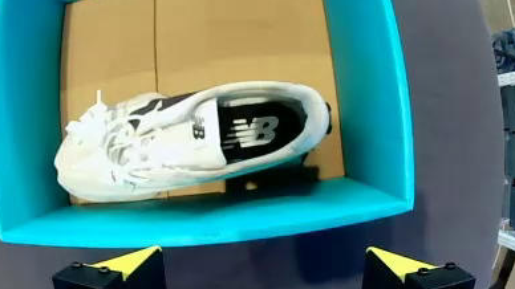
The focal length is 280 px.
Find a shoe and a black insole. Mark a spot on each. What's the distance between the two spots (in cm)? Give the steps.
Shoe: pixel (138, 149), depth ≈ 21.7 cm
Black insole: pixel (256, 129), depth ≈ 26.7 cm
Gap across the image ≈ 9.9 cm
Depth gap = 26.7 − 21.7 = 5.0 cm
Distance = √(gap across the image² + depth gap²) = √(9.9² + 5.0²) = 11.1 cm
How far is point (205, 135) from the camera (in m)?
0.207
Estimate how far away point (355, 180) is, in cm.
29.3
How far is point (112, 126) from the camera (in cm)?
22.3
